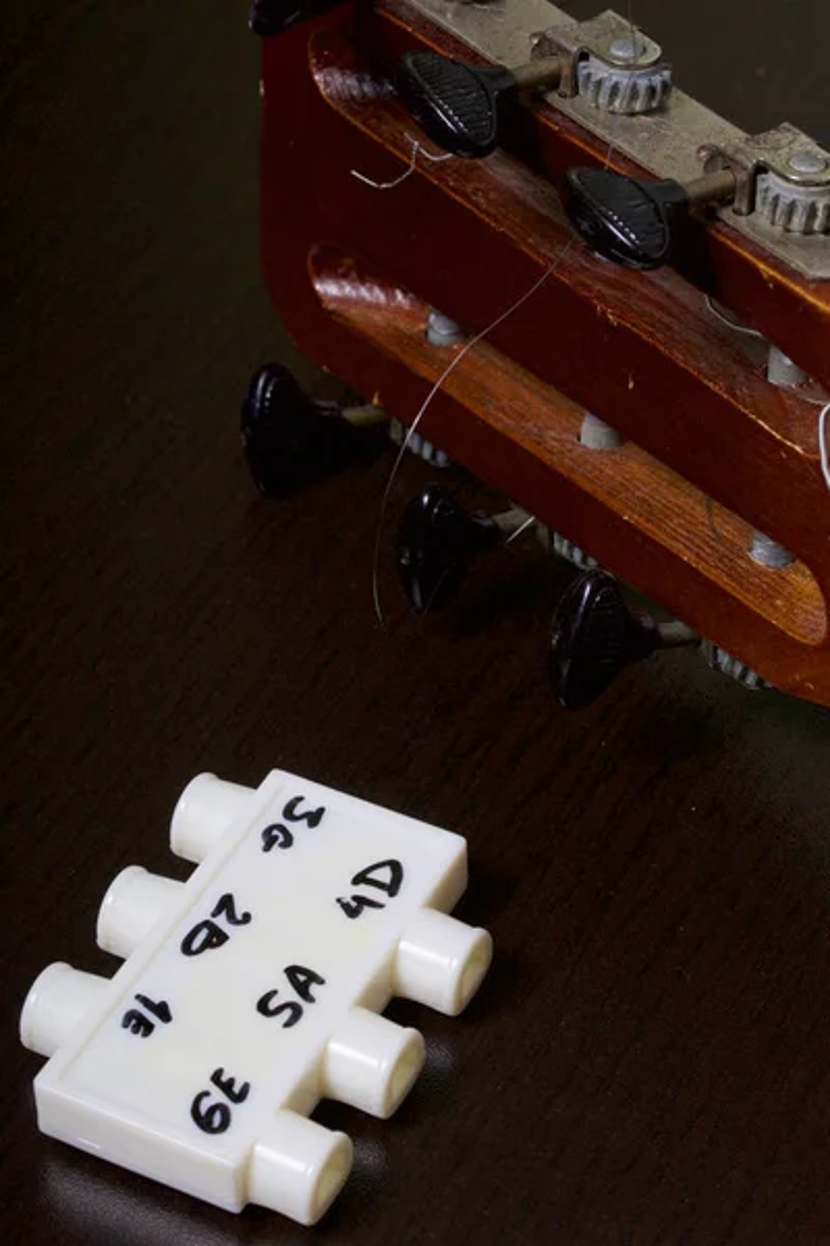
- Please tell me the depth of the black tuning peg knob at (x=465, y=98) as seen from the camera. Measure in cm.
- about 66.7 centimetres
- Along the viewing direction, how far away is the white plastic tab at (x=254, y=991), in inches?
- about 25.1 inches
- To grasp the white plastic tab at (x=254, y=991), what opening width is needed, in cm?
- about 5.6 centimetres
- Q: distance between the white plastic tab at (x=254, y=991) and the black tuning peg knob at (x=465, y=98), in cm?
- about 15.0 centimetres
